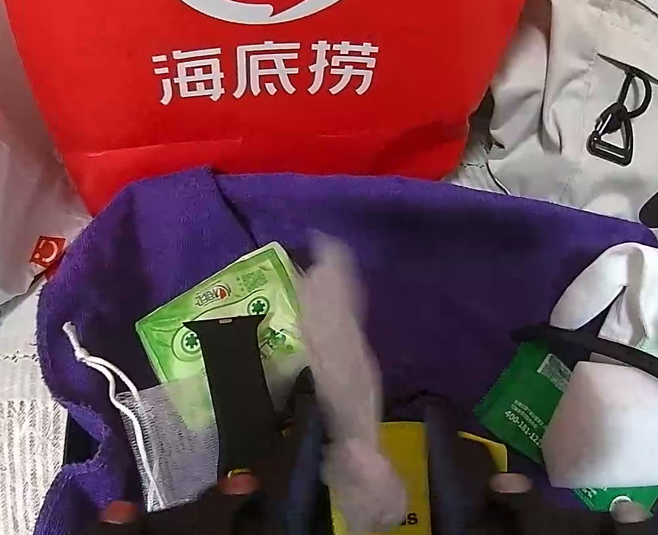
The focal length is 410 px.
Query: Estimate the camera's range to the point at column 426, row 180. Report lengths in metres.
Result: 0.208 metres
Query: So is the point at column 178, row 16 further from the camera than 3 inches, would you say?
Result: yes
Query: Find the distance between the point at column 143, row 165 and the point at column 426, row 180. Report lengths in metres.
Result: 0.148 metres
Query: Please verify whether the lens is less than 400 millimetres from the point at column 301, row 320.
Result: yes
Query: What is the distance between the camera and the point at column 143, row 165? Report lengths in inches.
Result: 7.4 inches
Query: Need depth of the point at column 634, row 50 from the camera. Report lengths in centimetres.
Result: 16.7 centimetres
